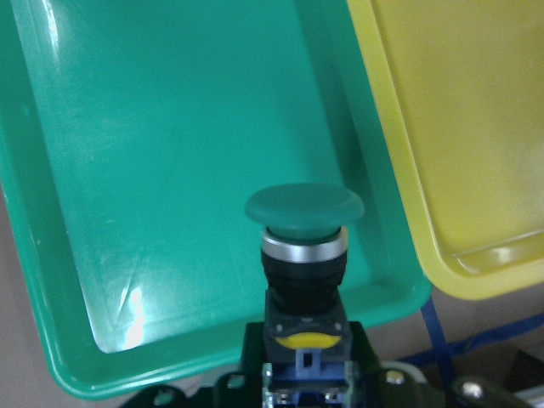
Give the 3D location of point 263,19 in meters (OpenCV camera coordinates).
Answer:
(-0.007, -0.129, 0.275)

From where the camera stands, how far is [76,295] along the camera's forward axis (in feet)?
0.866

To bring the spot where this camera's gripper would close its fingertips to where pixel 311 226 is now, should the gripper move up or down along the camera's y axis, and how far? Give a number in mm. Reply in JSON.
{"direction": "up", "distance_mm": 51}

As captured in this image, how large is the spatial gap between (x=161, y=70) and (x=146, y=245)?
120mm

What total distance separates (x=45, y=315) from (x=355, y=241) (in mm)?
205

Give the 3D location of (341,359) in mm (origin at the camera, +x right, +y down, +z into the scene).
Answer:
(21, 49, 123)

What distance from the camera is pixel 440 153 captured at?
27.7 cm

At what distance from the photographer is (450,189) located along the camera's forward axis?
0.908 feet

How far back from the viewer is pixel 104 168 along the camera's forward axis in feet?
0.888

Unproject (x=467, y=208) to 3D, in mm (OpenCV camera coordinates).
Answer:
(135, 3, 277)

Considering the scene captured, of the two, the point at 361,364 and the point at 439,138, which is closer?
the point at 361,364

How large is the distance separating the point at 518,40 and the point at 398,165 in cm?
13.8

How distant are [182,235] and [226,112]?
9.0cm

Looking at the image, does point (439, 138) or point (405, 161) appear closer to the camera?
point (405, 161)

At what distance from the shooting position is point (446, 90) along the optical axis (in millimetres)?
277

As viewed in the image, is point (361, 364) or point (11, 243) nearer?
point (361, 364)

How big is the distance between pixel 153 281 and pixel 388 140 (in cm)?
18.1

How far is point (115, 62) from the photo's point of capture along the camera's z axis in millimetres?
272

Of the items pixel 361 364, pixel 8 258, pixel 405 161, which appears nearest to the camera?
pixel 361 364

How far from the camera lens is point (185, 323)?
0.888 ft

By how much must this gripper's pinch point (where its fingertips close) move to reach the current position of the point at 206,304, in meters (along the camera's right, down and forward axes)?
(-0.058, 0.011, 0.111)

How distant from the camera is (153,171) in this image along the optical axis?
0.271 meters

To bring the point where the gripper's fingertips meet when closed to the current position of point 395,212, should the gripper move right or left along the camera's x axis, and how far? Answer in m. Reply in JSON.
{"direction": "right", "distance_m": 0.068}

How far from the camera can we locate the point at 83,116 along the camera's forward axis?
0.889ft

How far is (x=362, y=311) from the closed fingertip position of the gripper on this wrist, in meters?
0.103

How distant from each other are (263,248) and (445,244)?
0.188m

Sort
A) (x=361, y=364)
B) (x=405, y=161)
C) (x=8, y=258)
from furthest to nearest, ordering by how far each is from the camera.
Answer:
(x=8, y=258), (x=405, y=161), (x=361, y=364)
